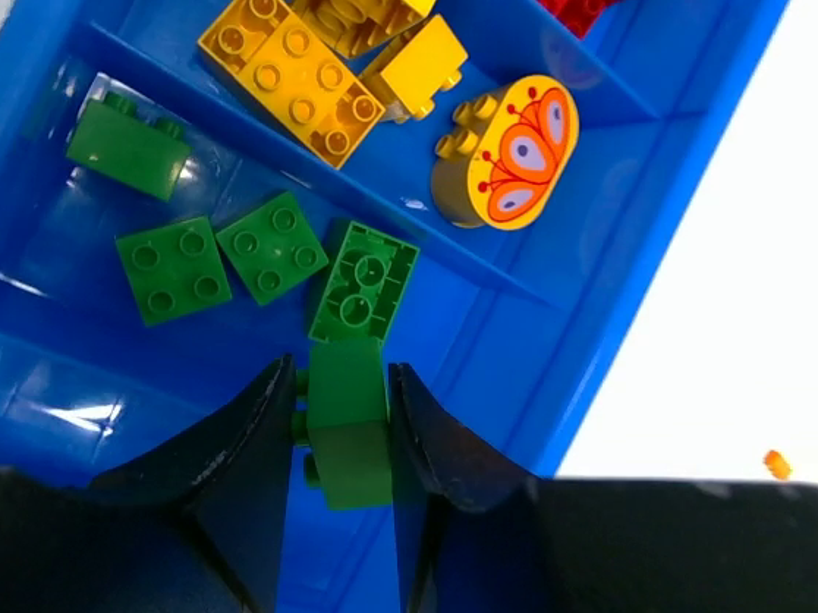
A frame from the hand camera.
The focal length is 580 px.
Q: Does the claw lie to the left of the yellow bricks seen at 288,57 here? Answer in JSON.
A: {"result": false}
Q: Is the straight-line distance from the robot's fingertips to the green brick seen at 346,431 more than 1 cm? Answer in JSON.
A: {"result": true}
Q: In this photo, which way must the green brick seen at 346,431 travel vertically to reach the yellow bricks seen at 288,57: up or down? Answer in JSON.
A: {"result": "up"}
